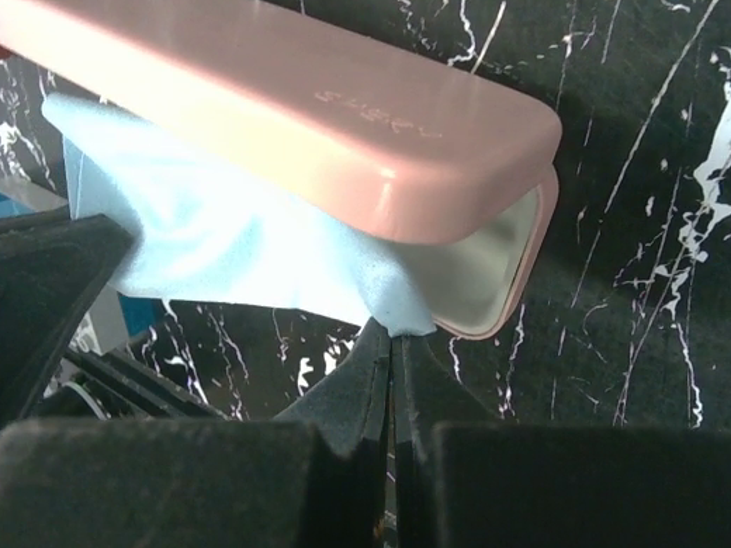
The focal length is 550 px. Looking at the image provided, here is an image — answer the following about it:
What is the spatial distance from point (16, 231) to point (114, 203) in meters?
0.026

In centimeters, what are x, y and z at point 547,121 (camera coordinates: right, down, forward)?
(4.0, -3.4, 11.8)

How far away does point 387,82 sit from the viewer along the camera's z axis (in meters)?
0.119

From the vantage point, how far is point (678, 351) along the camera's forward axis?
15.8 centimetres

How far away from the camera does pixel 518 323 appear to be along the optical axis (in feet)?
0.618

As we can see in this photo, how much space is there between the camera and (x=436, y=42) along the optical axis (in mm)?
159

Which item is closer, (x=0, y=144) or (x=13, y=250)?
(x=13, y=250)

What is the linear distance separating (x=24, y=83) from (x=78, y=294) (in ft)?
0.711

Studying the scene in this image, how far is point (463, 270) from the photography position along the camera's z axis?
18.1 cm

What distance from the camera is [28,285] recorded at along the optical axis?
0.156 meters

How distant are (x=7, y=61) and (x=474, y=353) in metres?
0.307

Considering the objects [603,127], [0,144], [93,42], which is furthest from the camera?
[0,144]

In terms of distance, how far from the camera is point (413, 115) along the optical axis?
4.05 inches

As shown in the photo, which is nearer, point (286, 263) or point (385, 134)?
point (385, 134)

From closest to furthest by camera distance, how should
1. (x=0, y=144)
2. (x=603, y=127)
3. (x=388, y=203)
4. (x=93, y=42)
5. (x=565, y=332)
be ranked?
(x=388, y=203) < (x=93, y=42) < (x=603, y=127) < (x=565, y=332) < (x=0, y=144)

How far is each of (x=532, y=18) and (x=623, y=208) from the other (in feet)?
0.187

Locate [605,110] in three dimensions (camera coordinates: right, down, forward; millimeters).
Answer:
(63, -43, 140)

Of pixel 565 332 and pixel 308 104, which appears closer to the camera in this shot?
pixel 308 104

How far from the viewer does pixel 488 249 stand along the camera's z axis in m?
0.174

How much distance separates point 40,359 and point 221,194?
7.1 centimetres

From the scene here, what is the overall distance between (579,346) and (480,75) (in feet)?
0.301

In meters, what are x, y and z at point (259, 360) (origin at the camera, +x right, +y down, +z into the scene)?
(-0.057, 0.046, 0.302)

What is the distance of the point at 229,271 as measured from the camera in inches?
6.79
